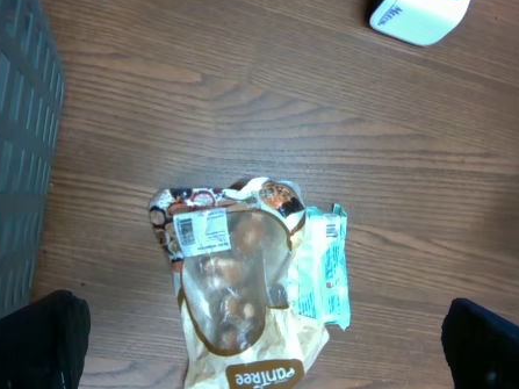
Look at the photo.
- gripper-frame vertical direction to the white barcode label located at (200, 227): Down
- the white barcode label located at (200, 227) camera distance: 0.341 meters
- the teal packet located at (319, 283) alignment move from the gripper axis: Right 0.056 meters / down 0.183 meters
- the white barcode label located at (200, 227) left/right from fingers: Left 0.057 meters
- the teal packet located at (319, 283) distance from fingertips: 0.291 meters
